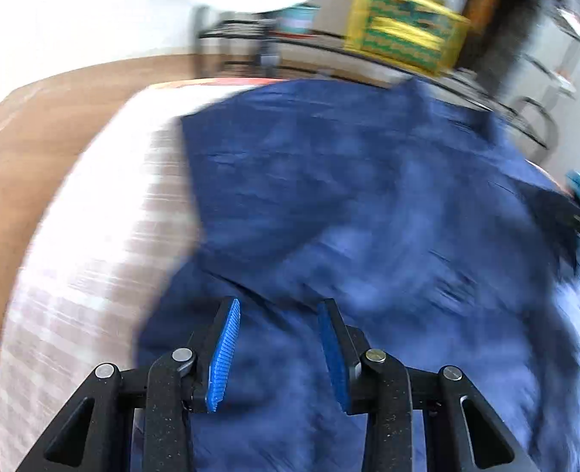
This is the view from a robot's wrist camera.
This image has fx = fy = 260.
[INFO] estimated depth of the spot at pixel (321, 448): 0.100 metres
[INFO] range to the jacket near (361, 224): 0.174 metres
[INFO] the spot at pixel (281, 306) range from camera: 0.139 metres
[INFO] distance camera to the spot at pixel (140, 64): 0.948 metres
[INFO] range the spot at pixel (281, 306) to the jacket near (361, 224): 0.078 metres
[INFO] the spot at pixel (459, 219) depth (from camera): 0.199 metres
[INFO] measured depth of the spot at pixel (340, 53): 0.667 metres
